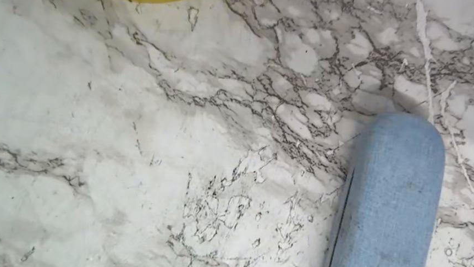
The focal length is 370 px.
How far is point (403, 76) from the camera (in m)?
0.271
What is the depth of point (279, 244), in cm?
25.5
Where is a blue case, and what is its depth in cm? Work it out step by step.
Position in the image: (386, 213)
Edge pixels: (333, 231), (427, 255)
Size in the image = sqrt((427 - 333)^2 + (255 - 231)^2) = 97 px
Physical size: about 5.9 cm
Distance from the camera = focal length * physical size / size in the image = 370 * 5.9 / 97 = 22.5 cm
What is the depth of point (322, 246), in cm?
25.7
